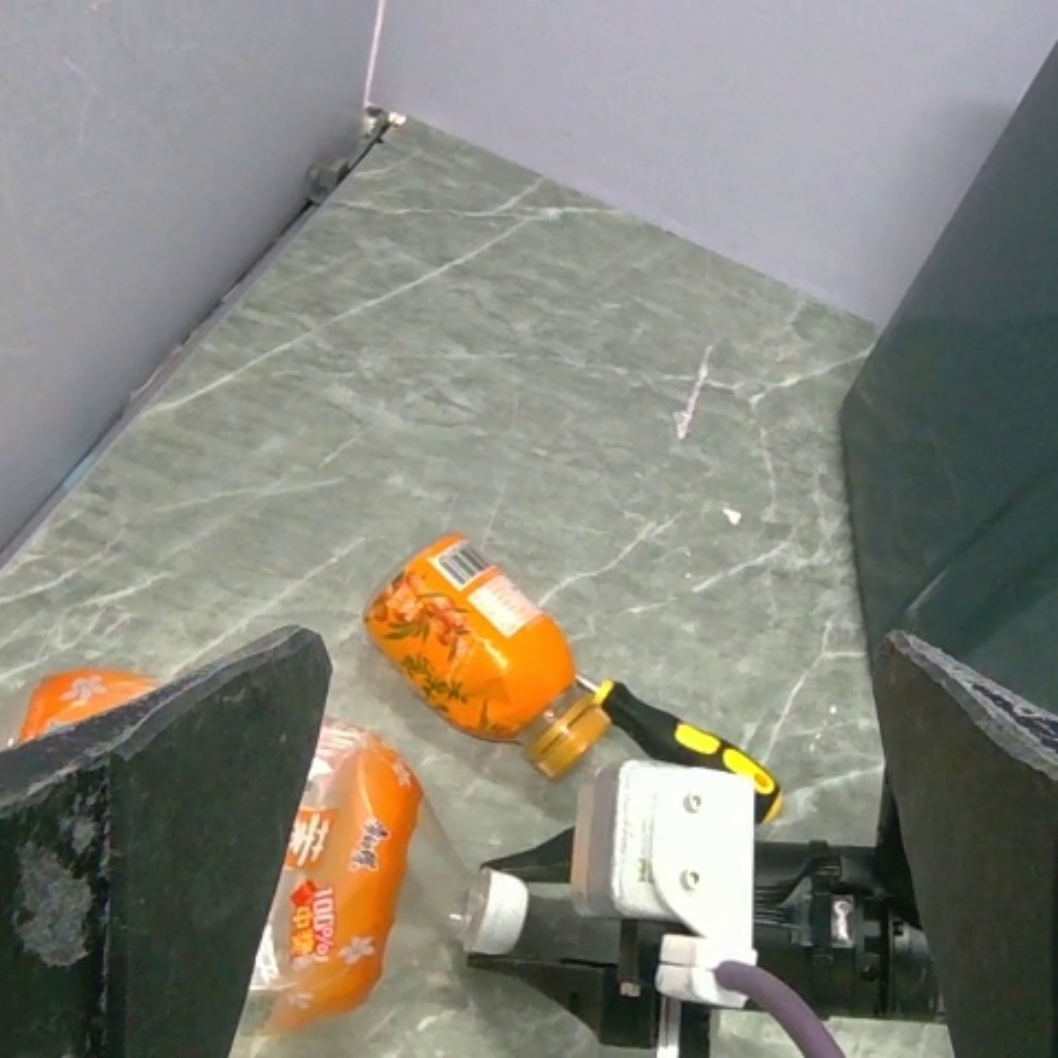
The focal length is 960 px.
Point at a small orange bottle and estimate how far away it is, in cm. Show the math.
Pixel: (461, 629)
Edges: (402, 572), (582, 753)
Span in pixels = √((582 − 402)² + (753 − 572)²) = 255 px
Real span ≈ 11.3 cm
Distance = focal length × real span ÷ span in pixels = 960 × 11.3 ÷ 255 = 42.5 cm
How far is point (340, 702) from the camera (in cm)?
43.8
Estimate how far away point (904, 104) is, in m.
0.67
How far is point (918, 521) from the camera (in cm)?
52.4
